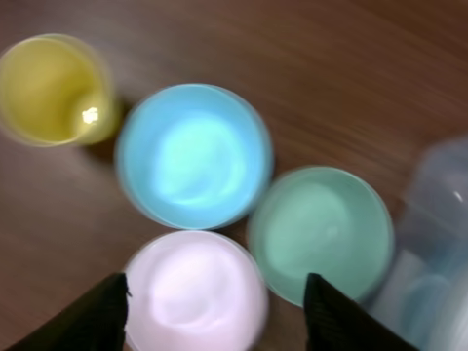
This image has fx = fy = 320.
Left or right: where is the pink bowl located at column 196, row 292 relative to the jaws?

Left

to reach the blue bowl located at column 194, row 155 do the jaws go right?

No

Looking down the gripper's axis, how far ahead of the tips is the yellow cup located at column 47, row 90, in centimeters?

Roughly 19.0 cm

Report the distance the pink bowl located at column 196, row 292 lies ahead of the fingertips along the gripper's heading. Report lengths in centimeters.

Roughly 15.3 cm

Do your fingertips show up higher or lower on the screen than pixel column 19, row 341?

Higher

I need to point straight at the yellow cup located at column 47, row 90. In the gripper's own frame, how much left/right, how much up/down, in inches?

Left by 5.5 in, up by 0.9 in

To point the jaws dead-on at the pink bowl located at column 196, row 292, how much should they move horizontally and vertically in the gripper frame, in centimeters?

Left by 2.0 cm, down by 16.2 cm

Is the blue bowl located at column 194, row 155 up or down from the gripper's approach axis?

Down

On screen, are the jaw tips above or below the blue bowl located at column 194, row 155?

Below

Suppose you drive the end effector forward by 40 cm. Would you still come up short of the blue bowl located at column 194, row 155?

No

